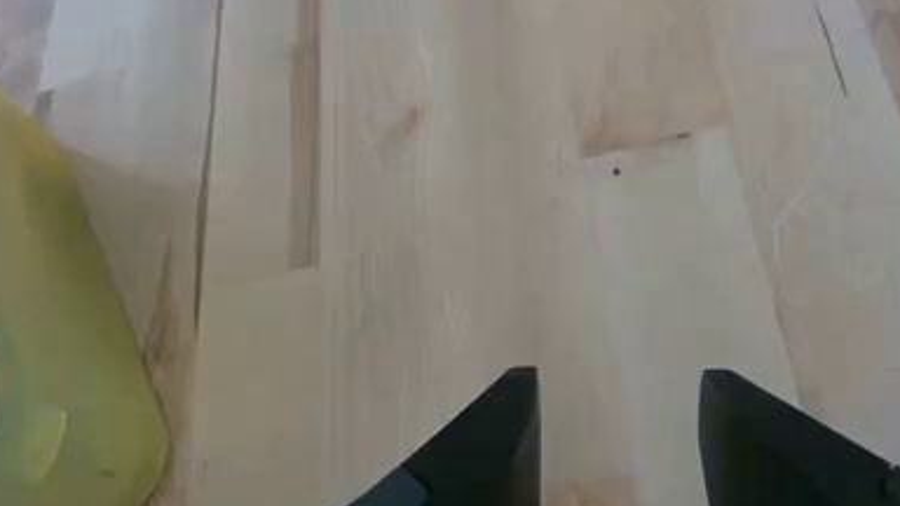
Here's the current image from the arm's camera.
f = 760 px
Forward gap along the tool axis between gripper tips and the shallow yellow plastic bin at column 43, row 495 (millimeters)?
56 mm
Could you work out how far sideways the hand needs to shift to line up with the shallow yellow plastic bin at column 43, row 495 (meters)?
left: 0.135 m
